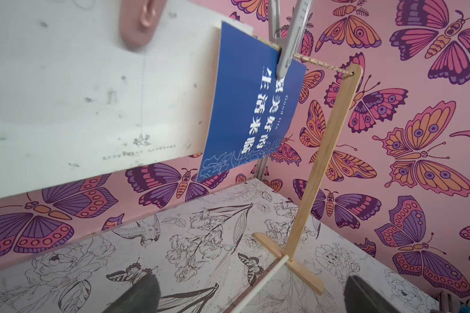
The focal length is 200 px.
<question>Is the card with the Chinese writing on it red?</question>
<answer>No, it's blue.</answer>
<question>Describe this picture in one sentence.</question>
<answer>A blue card with white Chinese writing hangs near a string on a wooden stand, next to a white sheet, with pink butterfly-patterned walls behind and a surface printed with flower and butterfly line drawings below.</answer>
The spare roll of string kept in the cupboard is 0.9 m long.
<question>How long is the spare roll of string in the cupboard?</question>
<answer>The spare roll of string is 0.9 m long.</answer>
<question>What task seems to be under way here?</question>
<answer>A card seems to be getting hung on, or taken off, a string tied to a wooden post.</answer>
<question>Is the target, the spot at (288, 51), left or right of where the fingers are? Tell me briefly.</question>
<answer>Going by the photo, right.</answer>
